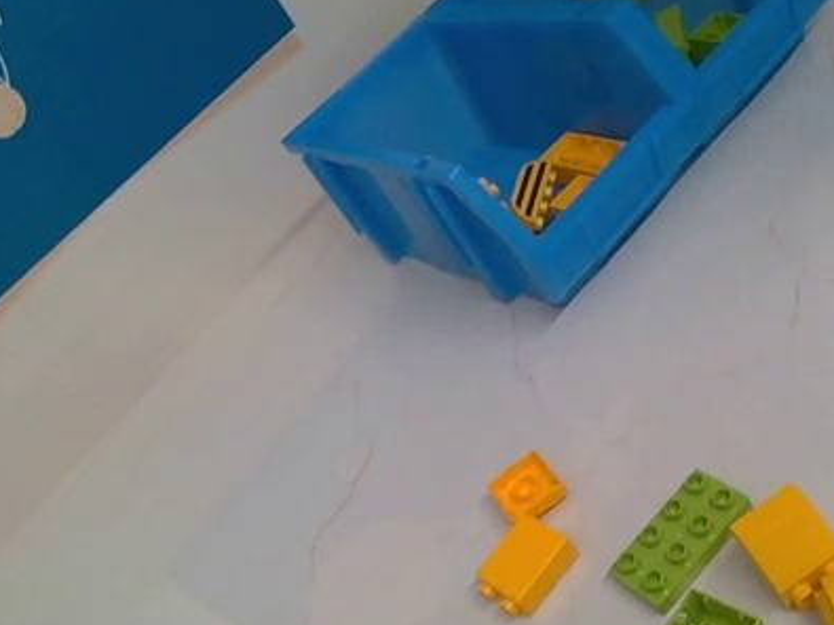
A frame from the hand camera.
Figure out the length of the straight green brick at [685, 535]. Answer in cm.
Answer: About 6.2 cm
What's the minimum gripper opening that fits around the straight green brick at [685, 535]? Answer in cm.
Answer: About 3.2 cm
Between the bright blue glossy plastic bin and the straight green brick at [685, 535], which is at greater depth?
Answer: The bright blue glossy plastic bin
